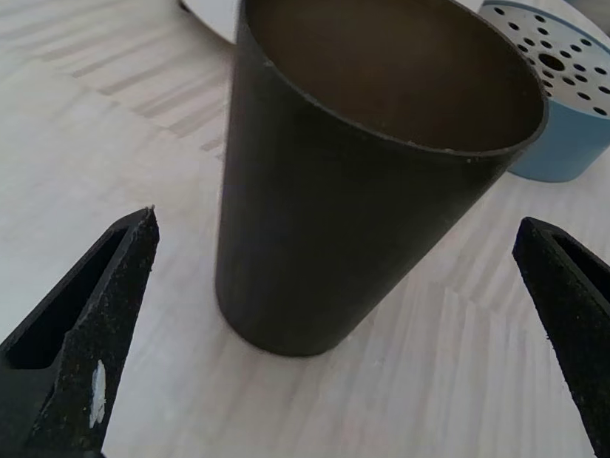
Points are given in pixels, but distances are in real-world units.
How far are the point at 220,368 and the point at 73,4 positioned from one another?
0.874 ft

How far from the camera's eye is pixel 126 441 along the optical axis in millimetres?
156

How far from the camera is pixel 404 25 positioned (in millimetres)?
158

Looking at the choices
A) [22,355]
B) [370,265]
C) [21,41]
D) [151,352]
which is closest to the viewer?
[22,355]

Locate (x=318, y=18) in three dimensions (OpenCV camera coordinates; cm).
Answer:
(0.4, -6.6, 15.2)

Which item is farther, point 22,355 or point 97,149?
point 97,149

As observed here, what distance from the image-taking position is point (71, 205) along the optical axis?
0.212 m

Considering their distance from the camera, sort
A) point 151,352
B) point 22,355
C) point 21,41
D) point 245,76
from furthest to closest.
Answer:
1. point 21,41
2. point 151,352
3. point 245,76
4. point 22,355

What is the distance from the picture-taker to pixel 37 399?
7.2 cm

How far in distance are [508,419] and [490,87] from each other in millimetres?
136

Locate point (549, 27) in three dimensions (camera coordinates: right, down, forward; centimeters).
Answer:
(16.9, -13.9, 33.8)

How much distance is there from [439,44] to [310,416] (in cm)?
13.8

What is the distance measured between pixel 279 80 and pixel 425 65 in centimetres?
7.1

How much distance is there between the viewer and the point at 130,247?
115 millimetres

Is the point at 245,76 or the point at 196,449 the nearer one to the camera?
the point at 245,76

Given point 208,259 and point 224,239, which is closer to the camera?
point 224,239

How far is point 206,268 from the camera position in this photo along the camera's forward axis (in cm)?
20.8

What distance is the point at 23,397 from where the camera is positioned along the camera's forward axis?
73 mm

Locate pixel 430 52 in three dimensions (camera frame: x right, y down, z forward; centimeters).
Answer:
(4.1, -5.7, 15.8)

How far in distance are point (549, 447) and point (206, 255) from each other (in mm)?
165

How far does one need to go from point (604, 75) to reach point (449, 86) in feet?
0.730

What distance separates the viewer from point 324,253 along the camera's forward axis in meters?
0.138

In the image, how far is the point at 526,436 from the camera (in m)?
0.195
